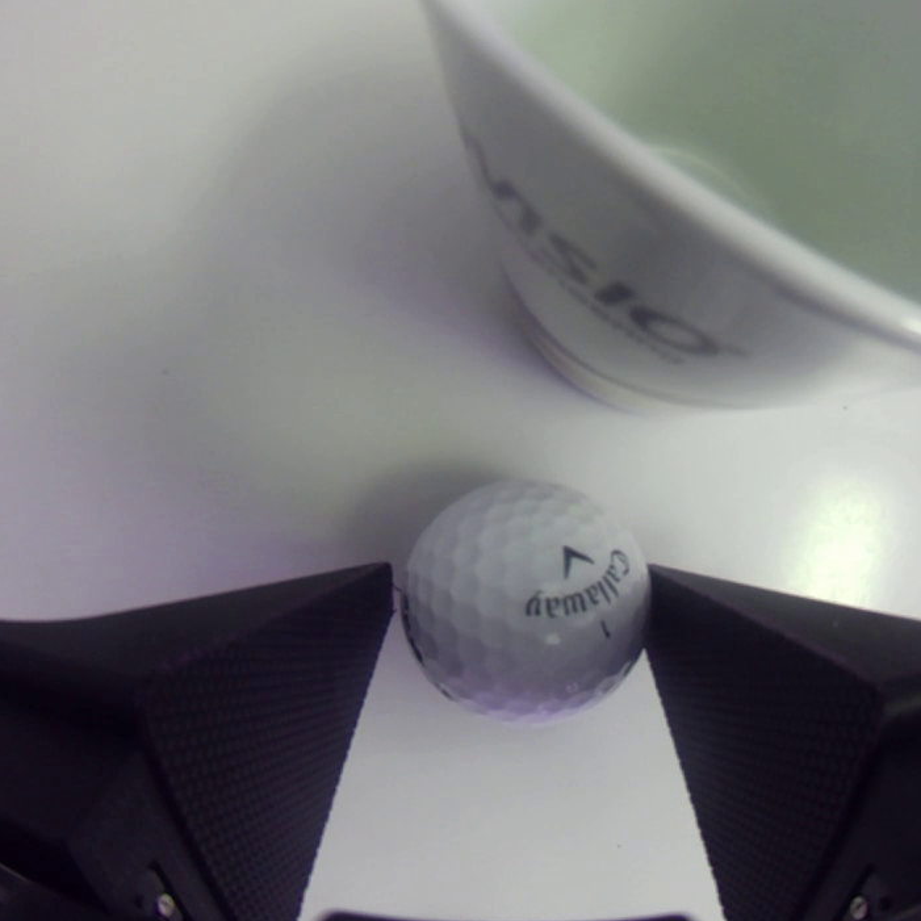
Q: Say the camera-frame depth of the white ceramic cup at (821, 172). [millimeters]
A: The camera is separated from the white ceramic cup at (821, 172) by 100 mm.
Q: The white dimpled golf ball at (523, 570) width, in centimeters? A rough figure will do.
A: Side to side, the width of the white dimpled golf ball at (523, 570) is about 4 cm.
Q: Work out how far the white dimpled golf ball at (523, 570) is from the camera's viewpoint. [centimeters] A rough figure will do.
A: Looking through the camera, the white dimpled golf ball at (523, 570) is about 10 cm away.
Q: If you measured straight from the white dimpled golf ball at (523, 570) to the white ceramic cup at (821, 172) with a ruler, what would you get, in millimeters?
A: Taking depth into account, the white dimpled golf ball at (523, 570) and the white ceramic cup at (821, 172) are 94 mm apart.
